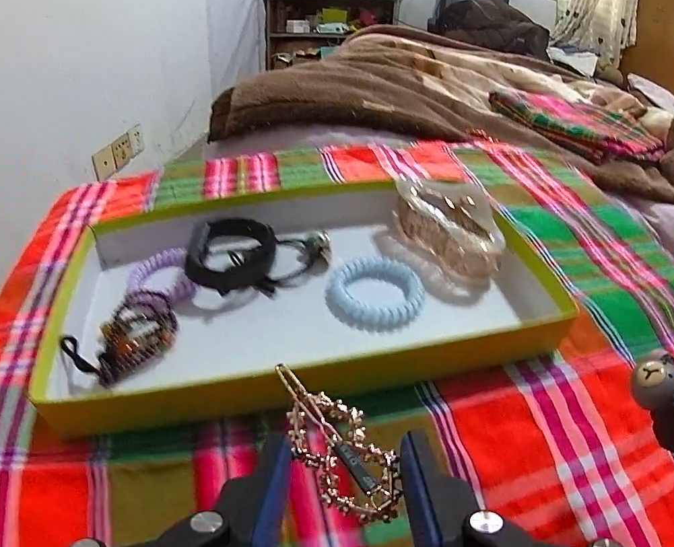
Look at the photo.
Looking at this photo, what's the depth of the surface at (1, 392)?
Approximately 17.7 centimetres.
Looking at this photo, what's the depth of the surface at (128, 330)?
Approximately 21.3 centimetres.
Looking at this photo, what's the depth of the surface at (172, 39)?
Approximately 122.8 centimetres.
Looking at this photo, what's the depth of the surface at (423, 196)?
Approximately 27.8 centimetres.
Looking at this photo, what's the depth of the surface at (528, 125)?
Approximately 70.3 centimetres.
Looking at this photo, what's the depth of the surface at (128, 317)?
Approximately 21.2 centimetres.
